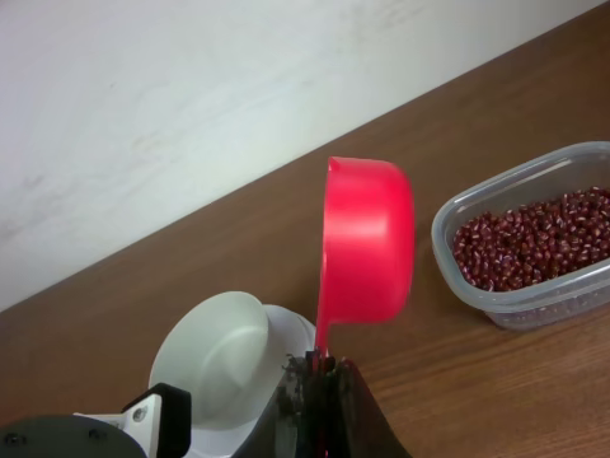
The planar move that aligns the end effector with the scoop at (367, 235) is one centimetre to the right and three centimetres up.
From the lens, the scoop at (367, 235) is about nine centimetres away.
